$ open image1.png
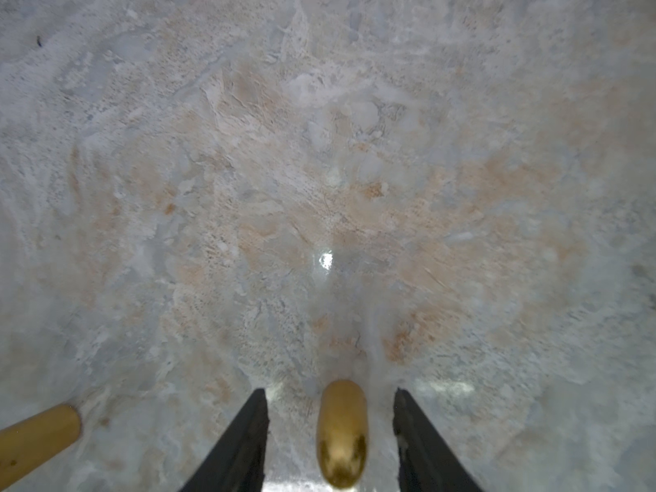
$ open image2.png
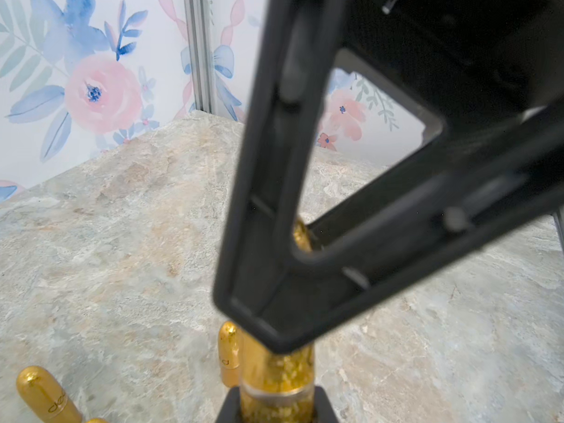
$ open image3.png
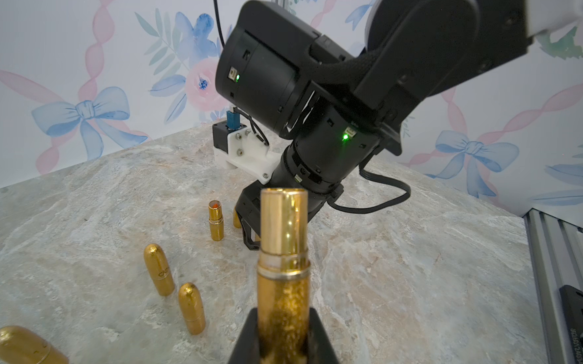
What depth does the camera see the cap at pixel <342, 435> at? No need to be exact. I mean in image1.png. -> Relative to the camera, the cap at pixel <342, 435> sits at a depth of 3 in.
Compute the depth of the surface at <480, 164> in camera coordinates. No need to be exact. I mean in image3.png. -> The distance between the lens and the surface at <480, 164> is 20 in.
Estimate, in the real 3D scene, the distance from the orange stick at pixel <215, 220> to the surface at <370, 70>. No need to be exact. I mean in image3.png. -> In the real scene, the orange stick at pixel <215, 220> and the surface at <370, 70> are separated by 10 in, point to point.
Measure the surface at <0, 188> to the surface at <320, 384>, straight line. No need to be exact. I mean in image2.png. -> The surface at <320, 384> lies at a distance from the surface at <0, 188> of about 20 in.
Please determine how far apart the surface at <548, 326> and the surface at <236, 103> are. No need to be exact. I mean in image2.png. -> Measured in 3D, the distance from the surface at <548, 326> to the surface at <236, 103> is 25 in.
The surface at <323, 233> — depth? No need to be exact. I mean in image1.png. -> Measured from the camera, the surface at <323, 233> is 5 in away.
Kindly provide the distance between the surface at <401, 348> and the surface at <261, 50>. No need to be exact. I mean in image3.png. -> From the surface at <401, 348> to the surface at <261, 50> it is 12 in.
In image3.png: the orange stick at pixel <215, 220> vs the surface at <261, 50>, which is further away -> Between the orange stick at pixel <215, 220> and the surface at <261, 50>, the greater distance from the camera belongs to the orange stick at pixel <215, 220>.
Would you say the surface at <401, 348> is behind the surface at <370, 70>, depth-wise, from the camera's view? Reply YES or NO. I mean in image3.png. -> YES
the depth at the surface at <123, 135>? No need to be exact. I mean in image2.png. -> The distance between the camera and the surface at <123, 135> comes out to 23 in.
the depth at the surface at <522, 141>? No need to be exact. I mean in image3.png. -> The picture puts the surface at <522, 141> at a depth of 18 in.
